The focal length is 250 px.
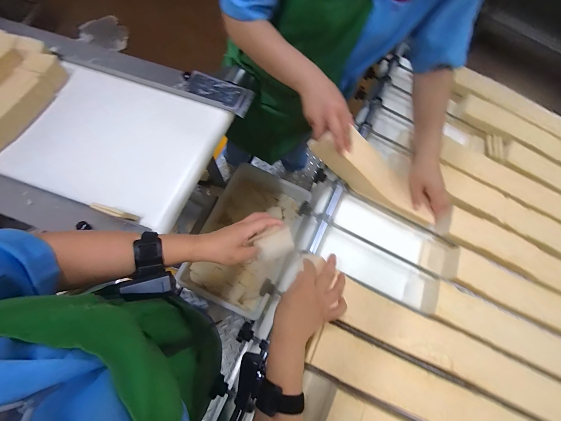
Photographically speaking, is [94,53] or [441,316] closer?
[441,316]

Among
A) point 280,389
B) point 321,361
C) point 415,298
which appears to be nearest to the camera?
point 280,389

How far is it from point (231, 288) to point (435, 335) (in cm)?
81.3

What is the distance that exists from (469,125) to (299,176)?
984 millimetres

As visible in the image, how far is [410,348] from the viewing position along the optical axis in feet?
1.549

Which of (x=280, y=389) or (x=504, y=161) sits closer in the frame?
(x=280, y=389)

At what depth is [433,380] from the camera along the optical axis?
45.7cm

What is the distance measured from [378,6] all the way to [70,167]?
0.982m

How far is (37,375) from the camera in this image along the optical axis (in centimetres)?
17.1

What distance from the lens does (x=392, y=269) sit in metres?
0.568

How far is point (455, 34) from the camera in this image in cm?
46.6

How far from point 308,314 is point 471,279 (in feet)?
1.335

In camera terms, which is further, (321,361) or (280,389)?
(321,361)

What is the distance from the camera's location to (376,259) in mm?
573

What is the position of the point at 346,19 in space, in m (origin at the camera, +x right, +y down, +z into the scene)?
(0.123, -0.356, 0.462)

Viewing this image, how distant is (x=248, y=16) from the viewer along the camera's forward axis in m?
0.481

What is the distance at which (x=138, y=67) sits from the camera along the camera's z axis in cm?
68.6

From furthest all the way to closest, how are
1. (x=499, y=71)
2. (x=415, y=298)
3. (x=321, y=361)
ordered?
(x=499, y=71), (x=415, y=298), (x=321, y=361)

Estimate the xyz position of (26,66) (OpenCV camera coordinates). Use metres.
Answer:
(-0.586, -0.332, 0.570)

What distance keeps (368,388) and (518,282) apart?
1.330 feet

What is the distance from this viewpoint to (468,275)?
1.792 feet

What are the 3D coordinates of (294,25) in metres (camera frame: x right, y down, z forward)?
(0.029, -0.365, 0.488)

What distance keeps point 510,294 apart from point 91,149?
1.215 meters
